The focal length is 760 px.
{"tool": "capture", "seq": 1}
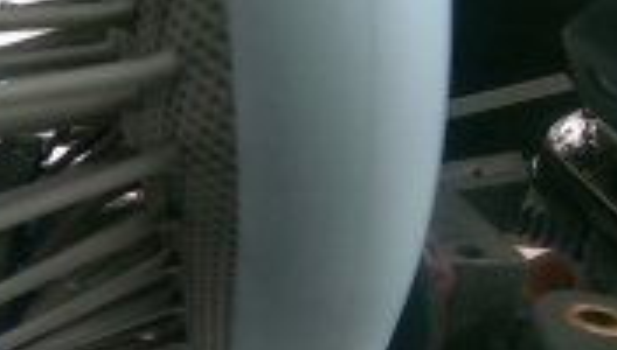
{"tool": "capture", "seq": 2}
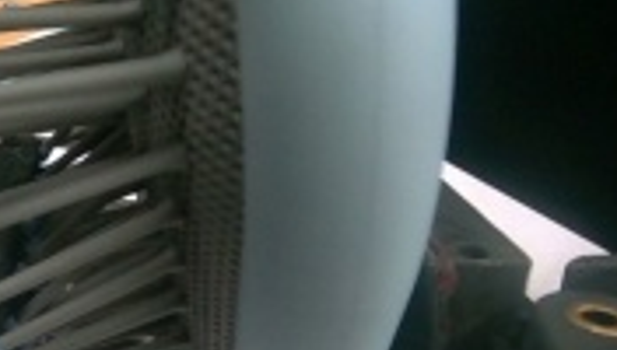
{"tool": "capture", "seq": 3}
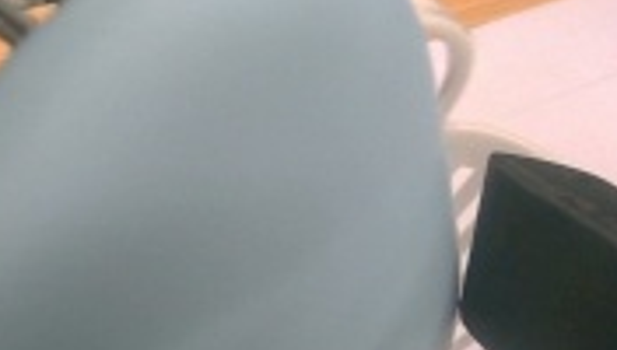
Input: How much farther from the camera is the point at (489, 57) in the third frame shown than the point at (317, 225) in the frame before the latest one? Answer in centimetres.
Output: 30.7 centimeters
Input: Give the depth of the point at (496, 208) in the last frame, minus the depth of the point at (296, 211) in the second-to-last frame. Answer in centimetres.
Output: 4.0 centimeters
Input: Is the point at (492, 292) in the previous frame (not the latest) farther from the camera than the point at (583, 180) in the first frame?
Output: nope
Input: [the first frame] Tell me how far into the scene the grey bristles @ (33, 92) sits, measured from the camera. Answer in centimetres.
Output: 7.0 centimeters
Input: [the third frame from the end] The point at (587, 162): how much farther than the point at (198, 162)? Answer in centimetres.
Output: 11.8 centimeters
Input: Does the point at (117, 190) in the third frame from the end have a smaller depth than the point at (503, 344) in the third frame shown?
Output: yep
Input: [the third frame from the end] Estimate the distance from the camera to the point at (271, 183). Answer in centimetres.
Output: 6.5 centimeters
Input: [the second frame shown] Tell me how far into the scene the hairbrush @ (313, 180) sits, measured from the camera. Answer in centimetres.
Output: 6.5 centimeters
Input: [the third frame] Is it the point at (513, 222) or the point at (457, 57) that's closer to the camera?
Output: the point at (513, 222)
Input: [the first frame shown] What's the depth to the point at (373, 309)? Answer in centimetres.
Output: 7.3 centimeters
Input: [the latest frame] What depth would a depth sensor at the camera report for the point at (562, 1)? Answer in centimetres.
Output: 41.3 centimeters
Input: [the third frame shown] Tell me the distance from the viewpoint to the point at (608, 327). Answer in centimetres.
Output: 8.9 centimeters
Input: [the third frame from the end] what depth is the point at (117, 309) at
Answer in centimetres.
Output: 8.1 centimeters
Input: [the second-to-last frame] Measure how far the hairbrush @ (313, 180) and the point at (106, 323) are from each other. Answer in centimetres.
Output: 3.3 centimeters
